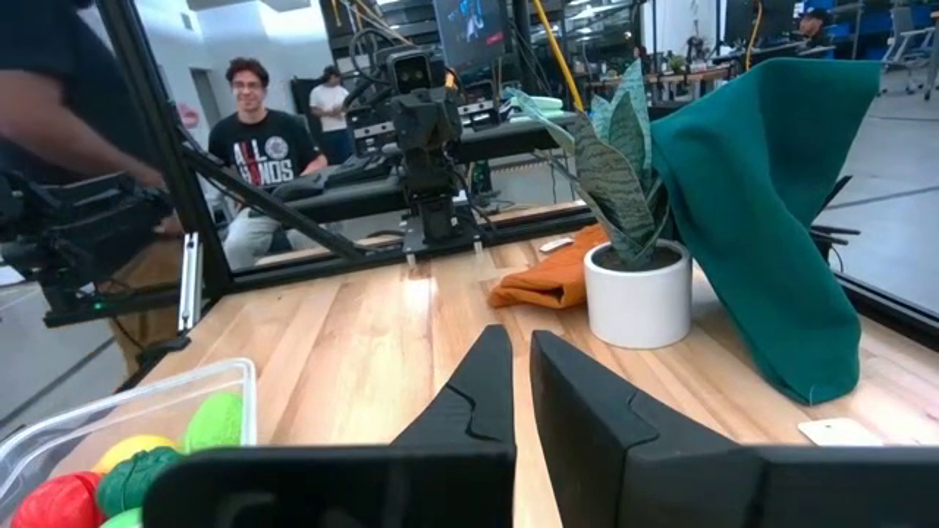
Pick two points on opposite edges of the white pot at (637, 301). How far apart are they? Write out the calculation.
Physical span: about 9.0 cm
Edge pixels: (587, 298), (690, 292)
Apparent span = sqrt((690 - 587)^2 + (298 - 292)^2) = 103 px
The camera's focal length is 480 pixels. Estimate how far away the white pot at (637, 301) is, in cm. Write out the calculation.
Distance from the camera = focal length * physical span / apparent span = 480 * 9.0 / 103 = 41.9 cm
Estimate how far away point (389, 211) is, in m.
1.108
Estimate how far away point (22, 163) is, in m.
0.729
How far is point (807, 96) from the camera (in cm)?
35.7
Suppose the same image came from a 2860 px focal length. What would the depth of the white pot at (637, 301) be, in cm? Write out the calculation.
Distance from the camera = focal length * physical span / apparent span = 2860 * 9.0 / 103 = 249.9 cm
